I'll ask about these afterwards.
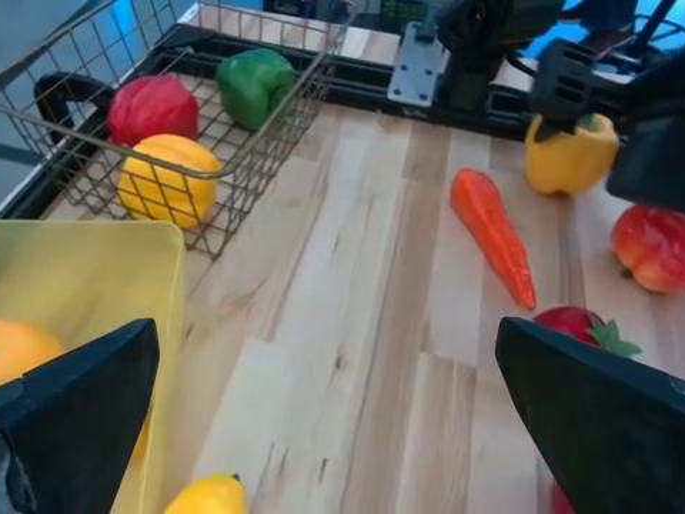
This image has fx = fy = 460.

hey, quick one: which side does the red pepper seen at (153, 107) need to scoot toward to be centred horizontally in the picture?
Right
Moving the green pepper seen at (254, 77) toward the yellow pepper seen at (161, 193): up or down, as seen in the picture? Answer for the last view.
Down
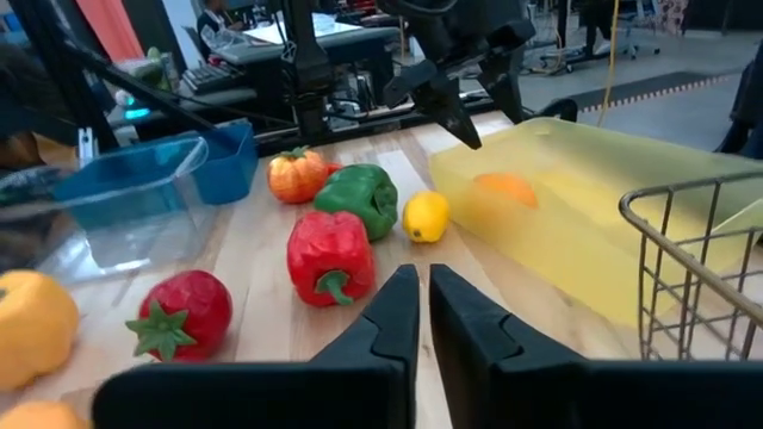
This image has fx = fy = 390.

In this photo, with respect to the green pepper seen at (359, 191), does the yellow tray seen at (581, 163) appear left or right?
Right
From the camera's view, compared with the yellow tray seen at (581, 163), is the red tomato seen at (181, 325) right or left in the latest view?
Left
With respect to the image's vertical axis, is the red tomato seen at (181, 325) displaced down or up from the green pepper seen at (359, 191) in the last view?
Down
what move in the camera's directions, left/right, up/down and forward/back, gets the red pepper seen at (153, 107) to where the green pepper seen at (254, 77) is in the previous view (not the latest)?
Right by 9.2 cm, up by 4.2 cm, forward by 3.5 cm
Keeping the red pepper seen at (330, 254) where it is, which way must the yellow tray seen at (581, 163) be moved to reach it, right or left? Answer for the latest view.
Left
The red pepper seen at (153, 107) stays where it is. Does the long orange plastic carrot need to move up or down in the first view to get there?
Up
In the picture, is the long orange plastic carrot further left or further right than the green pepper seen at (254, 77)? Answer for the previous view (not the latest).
Right
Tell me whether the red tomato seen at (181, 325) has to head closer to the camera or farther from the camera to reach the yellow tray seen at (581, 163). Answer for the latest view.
Farther
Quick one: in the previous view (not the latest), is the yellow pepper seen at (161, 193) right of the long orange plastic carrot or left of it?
Left
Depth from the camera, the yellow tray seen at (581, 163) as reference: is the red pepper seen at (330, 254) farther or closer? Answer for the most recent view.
Closer
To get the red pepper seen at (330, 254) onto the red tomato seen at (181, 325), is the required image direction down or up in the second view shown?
Down
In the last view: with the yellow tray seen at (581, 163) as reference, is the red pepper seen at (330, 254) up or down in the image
Down
